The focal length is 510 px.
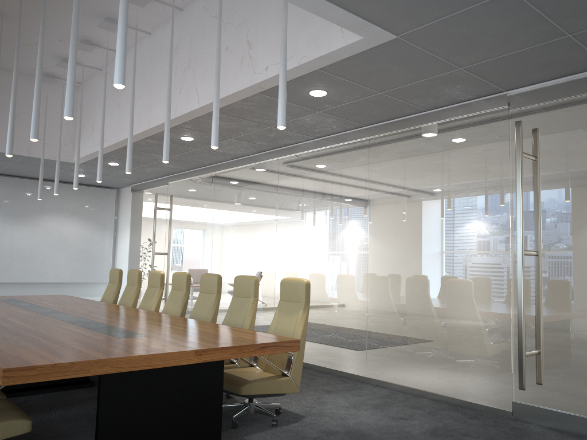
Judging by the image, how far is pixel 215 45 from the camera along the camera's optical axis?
622cm

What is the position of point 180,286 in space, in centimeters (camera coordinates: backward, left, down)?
(-719, 159, 94)

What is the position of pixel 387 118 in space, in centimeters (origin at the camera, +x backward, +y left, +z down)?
(-669, -123, -134)

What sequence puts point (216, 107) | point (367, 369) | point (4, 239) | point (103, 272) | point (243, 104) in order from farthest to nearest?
point (103, 272), point (4, 239), point (367, 369), point (243, 104), point (216, 107)

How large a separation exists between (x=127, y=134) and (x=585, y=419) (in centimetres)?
711

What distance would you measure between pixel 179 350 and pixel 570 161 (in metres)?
4.15

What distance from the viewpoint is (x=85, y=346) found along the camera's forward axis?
375cm

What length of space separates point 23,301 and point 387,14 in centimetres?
662

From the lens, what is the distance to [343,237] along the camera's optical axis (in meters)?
7.32

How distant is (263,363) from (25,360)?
2691 millimetres

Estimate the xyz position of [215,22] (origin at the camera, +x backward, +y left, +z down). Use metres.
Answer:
(-6.28, 0.97, -2.45)

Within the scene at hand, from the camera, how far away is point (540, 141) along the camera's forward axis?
5.33 metres

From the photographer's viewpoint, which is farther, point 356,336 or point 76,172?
point 76,172

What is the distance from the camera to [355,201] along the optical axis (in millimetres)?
7208

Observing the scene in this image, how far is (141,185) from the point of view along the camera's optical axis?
498 inches

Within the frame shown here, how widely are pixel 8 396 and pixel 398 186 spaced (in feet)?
17.1

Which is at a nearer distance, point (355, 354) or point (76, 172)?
point (355, 354)

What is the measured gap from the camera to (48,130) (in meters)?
9.81

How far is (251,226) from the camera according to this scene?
9.04m

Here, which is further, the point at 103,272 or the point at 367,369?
the point at 103,272

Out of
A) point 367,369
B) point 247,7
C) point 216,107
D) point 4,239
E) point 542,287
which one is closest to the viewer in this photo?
point 216,107

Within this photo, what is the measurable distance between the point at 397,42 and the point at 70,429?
14.9ft

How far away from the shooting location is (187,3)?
6802 millimetres
